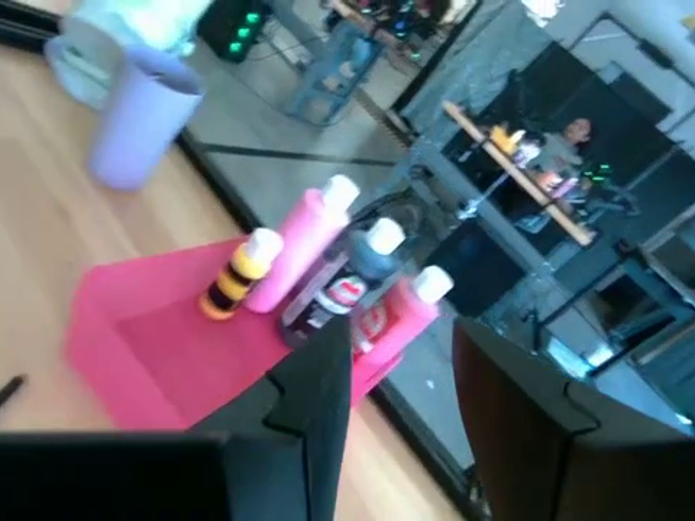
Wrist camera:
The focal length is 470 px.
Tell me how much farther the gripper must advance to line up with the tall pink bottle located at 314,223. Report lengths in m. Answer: Approx. 0.315 m.
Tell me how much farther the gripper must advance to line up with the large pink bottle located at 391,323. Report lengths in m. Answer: Approx. 0.280 m.
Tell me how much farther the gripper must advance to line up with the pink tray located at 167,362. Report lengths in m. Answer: Approx. 0.228 m.
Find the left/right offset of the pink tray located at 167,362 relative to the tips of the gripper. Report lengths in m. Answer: 0.169 m to the left.
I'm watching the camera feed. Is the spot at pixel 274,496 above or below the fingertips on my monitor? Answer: Below.
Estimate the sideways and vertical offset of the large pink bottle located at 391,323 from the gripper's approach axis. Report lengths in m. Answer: 0.015 m to the right, 0.149 m down.
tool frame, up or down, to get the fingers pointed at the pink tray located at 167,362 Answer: Down.
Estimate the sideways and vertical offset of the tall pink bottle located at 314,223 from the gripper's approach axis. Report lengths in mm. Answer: 55 mm to the left, 66 mm down.
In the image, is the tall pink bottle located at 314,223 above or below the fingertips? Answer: Above.
